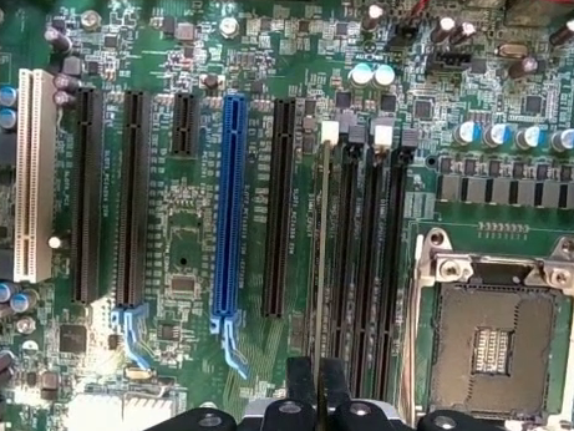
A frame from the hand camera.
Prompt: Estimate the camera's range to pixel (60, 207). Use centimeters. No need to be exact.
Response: 21 centimeters

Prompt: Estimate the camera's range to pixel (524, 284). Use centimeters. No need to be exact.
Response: 21 centimeters

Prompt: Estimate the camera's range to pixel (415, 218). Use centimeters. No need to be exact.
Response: 21 centimeters

